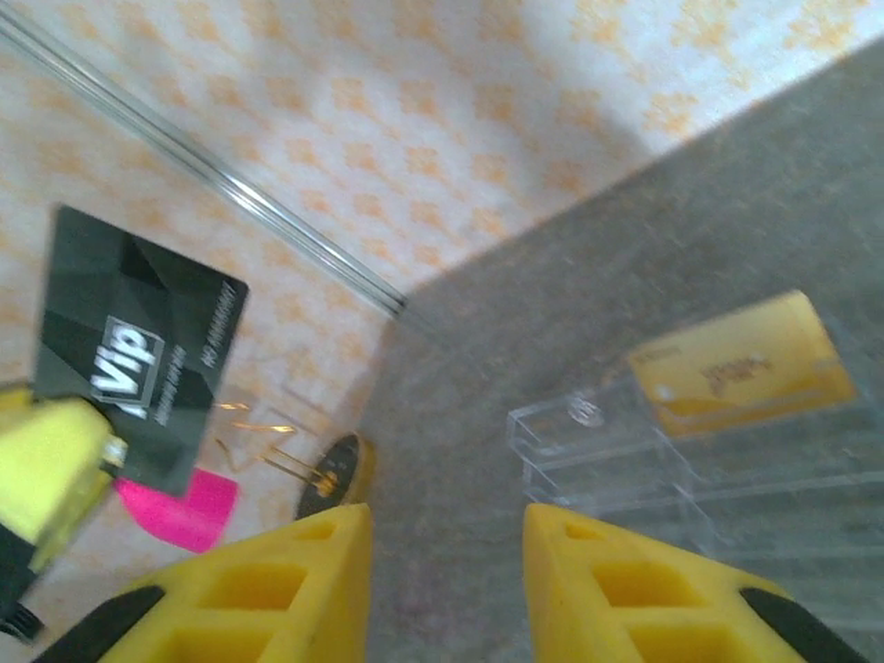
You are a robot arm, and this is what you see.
Looking at the image, is the dark black rectangular credit card at (138, 346) situated on the gripper's left or right?
Answer: It's left for the dark black rectangular credit card at (138, 346).
How far in front of the end effector tip, along its axis, is the dark black rectangular credit card at (138, 346)? Roughly is fine.
Answer: Roughly 69 mm.
how far till the fingertips are even with the gold-yellow credit card at (739, 366)
Roughly is fine.
Answer: 164 mm from the fingertips.
My fingers vs the gold-yellow credit card at (739, 366): how far apart, left to right? Roughly is fine.
Answer: I'd say 145 mm to the right.
